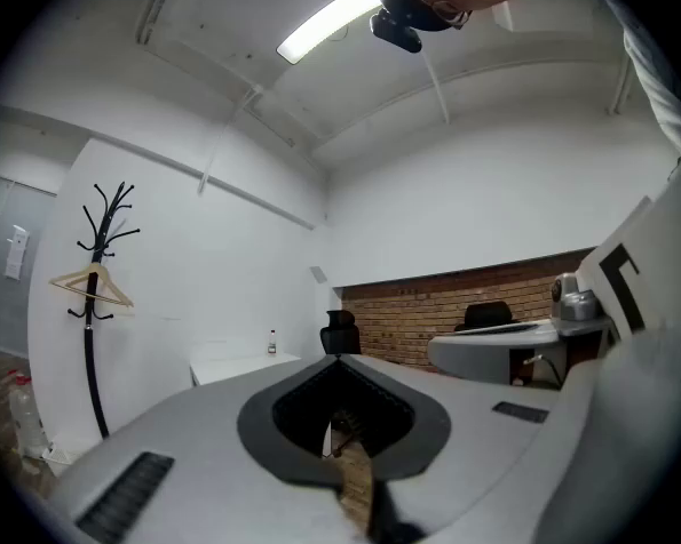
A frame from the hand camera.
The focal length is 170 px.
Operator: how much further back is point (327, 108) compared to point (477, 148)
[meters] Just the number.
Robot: 0.38
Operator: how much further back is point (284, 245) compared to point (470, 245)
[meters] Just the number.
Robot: 0.52
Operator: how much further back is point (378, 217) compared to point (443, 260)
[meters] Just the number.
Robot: 0.46
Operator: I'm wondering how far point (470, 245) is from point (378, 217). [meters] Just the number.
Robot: 0.97
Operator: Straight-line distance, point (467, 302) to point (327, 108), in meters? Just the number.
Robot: 2.61
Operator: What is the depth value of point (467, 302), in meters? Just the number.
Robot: 1.31
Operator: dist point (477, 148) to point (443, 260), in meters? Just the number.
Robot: 1.25
